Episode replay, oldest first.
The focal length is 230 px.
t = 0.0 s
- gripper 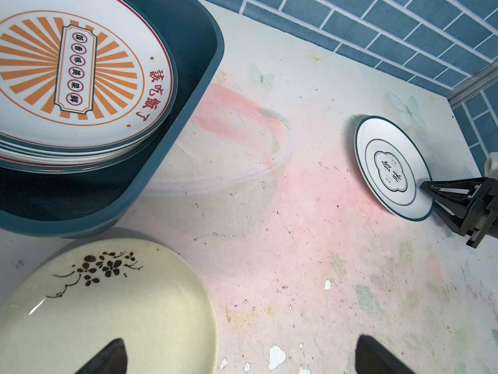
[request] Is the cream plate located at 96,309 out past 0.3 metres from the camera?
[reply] No.
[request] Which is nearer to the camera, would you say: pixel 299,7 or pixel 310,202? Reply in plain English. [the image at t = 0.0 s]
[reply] Of pixel 299,7 and pixel 310,202, the lower depth value goes to pixel 310,202.
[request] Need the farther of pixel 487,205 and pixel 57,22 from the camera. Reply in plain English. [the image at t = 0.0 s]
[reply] Of pixel 487,205 and pixel 57,22, the more distant from the viewpoint is pixel 487,205.
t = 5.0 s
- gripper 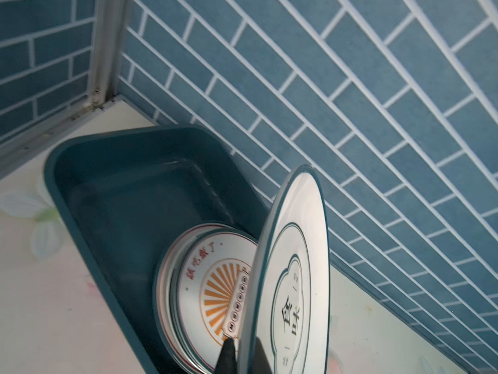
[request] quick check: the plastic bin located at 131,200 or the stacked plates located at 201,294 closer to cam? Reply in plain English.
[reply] Comparing the plastic bin located at 131,200 and the stacked plates located at 201,294, the smaller distance from the camera belongs to the stacked plates.
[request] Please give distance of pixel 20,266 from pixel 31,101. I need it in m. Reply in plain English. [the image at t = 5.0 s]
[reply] A string stretched from pixel 20,266 to pixel 31,101 would measure 0.22 metres.
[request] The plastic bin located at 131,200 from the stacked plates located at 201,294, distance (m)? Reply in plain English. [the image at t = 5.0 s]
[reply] The distance of the plastic bin located at 131,200 from the stacked plates located at 201,294 is about 0.16 metres.
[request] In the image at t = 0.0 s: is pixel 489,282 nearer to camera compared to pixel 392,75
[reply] Yes.
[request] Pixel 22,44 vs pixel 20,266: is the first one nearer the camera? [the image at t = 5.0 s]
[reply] No.
